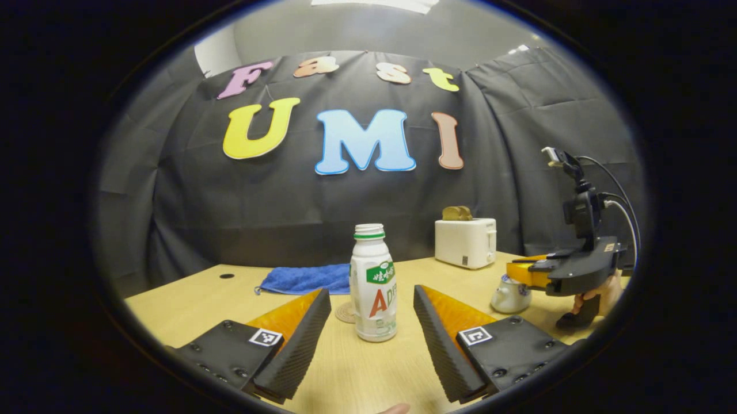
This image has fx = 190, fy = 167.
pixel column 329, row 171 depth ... 0.644 m.
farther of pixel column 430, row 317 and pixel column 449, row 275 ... Pixel column 449, row 275.
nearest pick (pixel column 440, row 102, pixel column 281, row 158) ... Pixel column 281, row 158.
